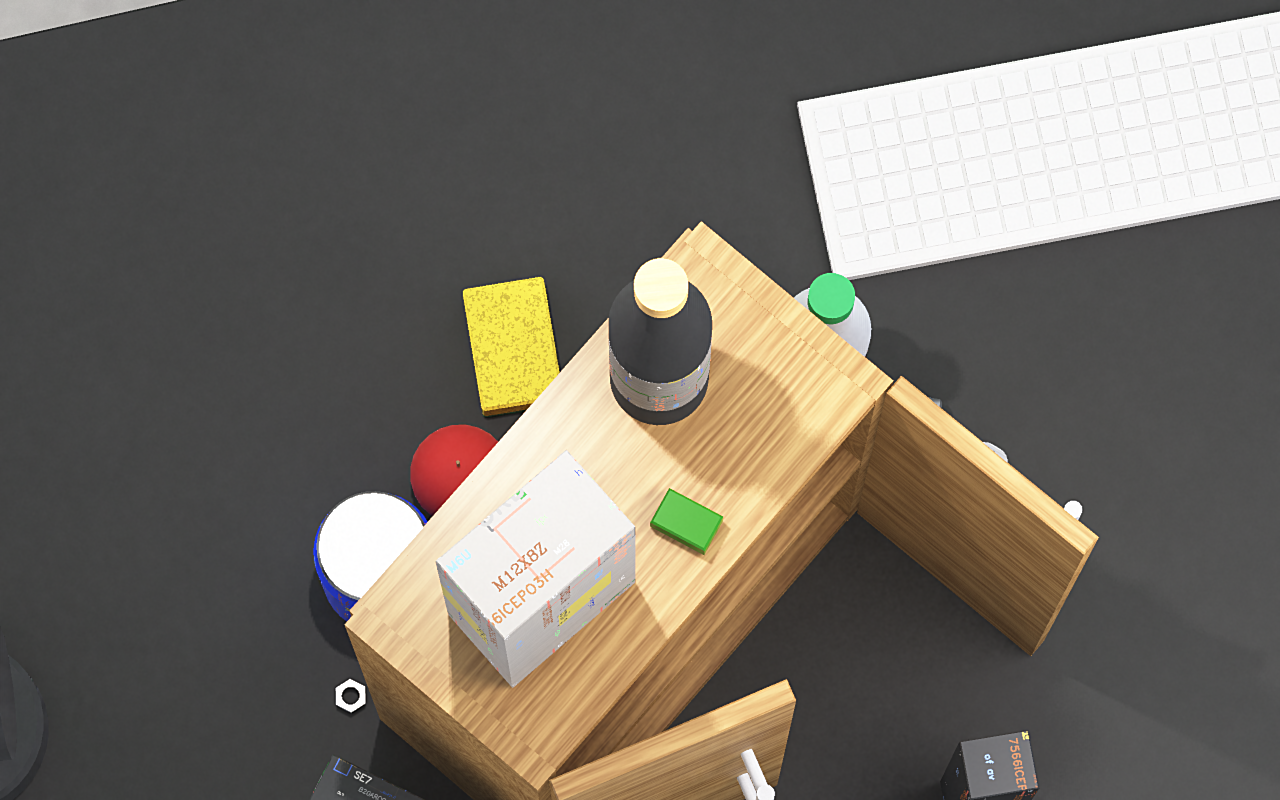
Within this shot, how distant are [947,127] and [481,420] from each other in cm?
38.3

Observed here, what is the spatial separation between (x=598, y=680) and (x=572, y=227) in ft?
1.765

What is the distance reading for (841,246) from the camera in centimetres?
314.7

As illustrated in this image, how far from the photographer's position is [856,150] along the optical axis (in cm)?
315.9

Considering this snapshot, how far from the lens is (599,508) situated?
2553mm

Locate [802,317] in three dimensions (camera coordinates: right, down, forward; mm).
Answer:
(98, -50, 2757)

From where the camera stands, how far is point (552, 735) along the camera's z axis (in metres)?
2.703

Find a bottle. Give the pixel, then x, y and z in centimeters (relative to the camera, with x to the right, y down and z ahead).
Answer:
(659, 345), at (1.1, -3.1, 258.3)

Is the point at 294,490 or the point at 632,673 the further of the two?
the point at 294,490

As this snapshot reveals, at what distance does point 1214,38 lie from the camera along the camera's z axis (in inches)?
125.09

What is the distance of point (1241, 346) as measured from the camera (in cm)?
314.6

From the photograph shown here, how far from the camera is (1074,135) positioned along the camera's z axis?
3.161m

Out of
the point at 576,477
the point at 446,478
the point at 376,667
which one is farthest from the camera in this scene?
the point at 446,478

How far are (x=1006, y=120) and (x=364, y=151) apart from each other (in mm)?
448

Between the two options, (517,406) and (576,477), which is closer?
(576,477)

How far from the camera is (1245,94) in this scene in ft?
10.393

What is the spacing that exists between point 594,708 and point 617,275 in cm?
52.5

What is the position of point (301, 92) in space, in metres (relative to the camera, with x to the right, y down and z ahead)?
(-0.237, -0.215, 3.185)

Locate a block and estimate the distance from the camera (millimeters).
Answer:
(686, 521), 2714 millimeters
